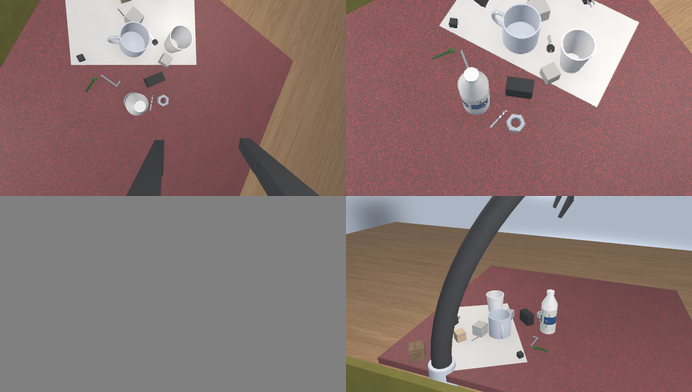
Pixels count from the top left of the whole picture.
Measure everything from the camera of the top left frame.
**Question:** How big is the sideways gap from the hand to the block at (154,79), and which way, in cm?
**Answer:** Around 8.1 cm left.

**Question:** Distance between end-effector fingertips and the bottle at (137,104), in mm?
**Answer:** Around 298 mm, I'd say.

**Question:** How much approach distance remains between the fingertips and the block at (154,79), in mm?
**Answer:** Still 431 mm.

